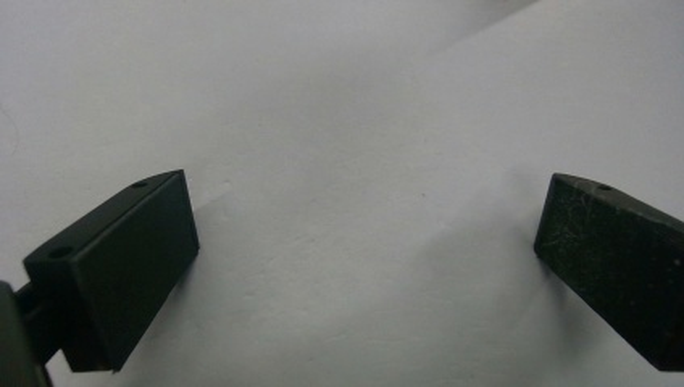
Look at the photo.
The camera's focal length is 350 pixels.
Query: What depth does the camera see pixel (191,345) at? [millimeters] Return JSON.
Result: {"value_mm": 118}
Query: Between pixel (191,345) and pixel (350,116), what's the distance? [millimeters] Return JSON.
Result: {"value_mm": 99}
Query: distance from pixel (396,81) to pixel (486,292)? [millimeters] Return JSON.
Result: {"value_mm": 86}
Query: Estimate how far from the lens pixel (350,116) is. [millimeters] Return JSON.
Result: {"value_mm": 134}
